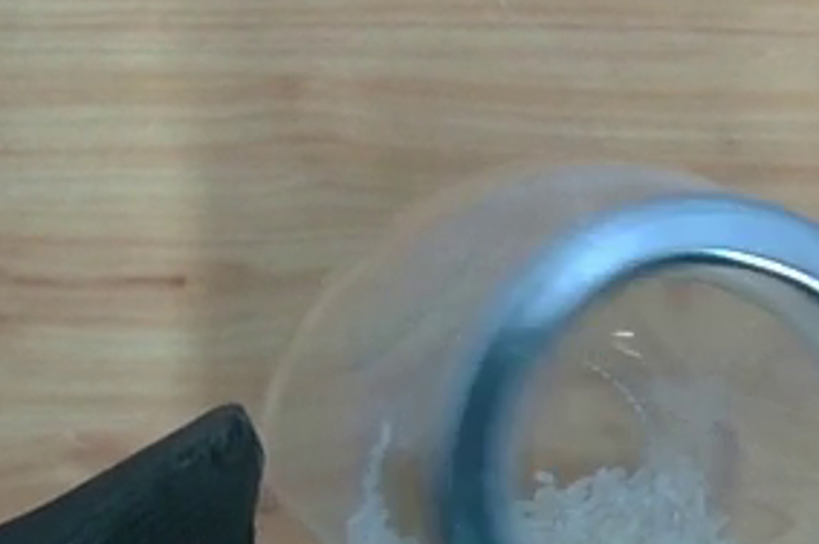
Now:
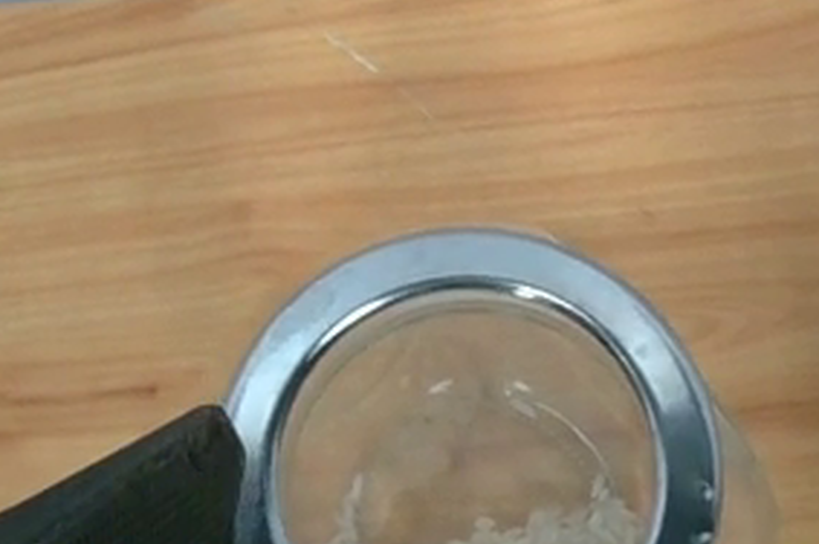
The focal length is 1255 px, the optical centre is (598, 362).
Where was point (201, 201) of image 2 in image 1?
[244, 70]
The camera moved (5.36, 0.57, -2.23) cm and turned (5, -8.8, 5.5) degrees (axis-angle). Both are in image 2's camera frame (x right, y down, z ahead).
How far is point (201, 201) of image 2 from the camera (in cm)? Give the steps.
In image 1: (244, 70)
Lens distortion: small
Without the rotation = (244, 70) rotated by (-5, 8.8, -5.5) degrees = (429, 215)
Parallax in x = 429 - 201 = 228 px
Pixels from centre = 429 - 598 = -169 px
Depth = (focal length × move right - pixels from centre × move ahead) / parallax = (1255 × 5.36 - (-169) × (-2.23)) / 228 = (6726.8 - 376.87) / 228 = 6349.93 / 228 = 27.9 cm
